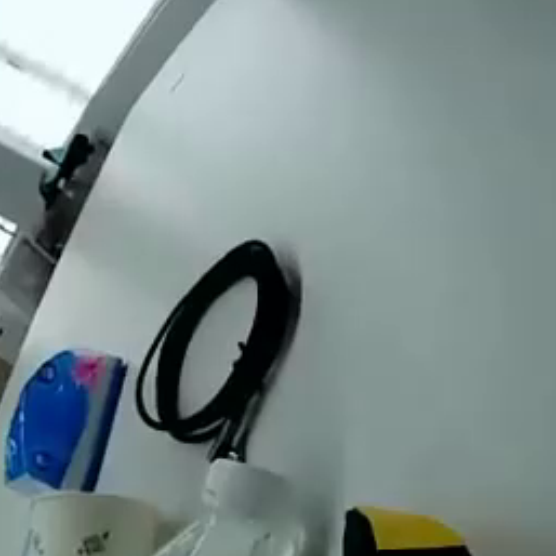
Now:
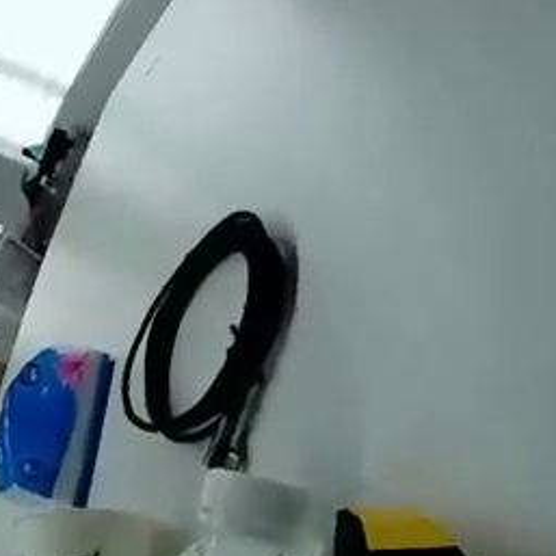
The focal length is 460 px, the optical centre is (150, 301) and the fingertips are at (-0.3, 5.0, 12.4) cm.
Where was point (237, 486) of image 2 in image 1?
[236, 474]
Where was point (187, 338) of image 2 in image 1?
[197, 350]
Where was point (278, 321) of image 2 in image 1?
[280, 339]
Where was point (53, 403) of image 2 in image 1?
[67, 401]
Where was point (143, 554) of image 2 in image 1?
[147, 538]
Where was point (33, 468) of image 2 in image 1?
[45, 460]
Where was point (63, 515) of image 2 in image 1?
[77, 499]
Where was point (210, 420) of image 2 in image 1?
[215, 423]
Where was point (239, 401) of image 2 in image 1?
[241, 407]
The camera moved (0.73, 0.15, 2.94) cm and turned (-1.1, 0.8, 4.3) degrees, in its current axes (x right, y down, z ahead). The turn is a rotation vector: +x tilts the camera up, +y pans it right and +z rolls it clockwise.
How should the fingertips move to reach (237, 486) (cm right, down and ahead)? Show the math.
Same point in image 1: (236, 474)
Lens distortion: noticeable, but triangulation still works here
Corrected for the turn = (236, 474) rotated by (1.1, -0.8, -4.3) degrees = (241, 457)
Shift in y = 457 - 486 = -29 px
Pixels from centre = 457 - 301 = 156 px
Depth = (focal length * move down - pixels from centre * move ahead) / shift = (460 * 0.15 - 156 * 2.94) / (-29) = (69 - 458.64) / (-29) = -389.64 / (-29) = 13.4 cm
Right of the camera: about 2.7 cm
Down from the camera: about 5.8 cm
From the fingertips = (right, down, depth) - fingertips = (2.7, 5.8, 13.4) - (-0.3, 5.0, 12.4) = (3.0, 0.8, 1.0) cm
Between the fingers? maybe
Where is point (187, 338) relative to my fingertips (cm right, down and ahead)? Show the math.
Same point in image 1: (197, 350)
Lens distortion: small
Corrected for the turn = (197, 350) rotated by (1.1, -0.8, -4.3) degrees = (194, 338)
Shift in x = 194 - 187 = 7 px, too small to triangulate
Depth by eye: about 29.0 cm
Right of the camera = (x - centre x) * depth / focal length = (187 - 150) * 29.0 / 460 = 2.3 cm
Down from the camera = (y - centre y) * depth / focal length = (338 - 301) * 29.0 / 460 = 2.3 cm
From the fingertips = (right, down, depth) - fingertips = (2.3, 2.3, 29.0) - (-0.3, 5.0, 12.4) = (2.6, -2.7, 16.6) cm
Between the fingers? no
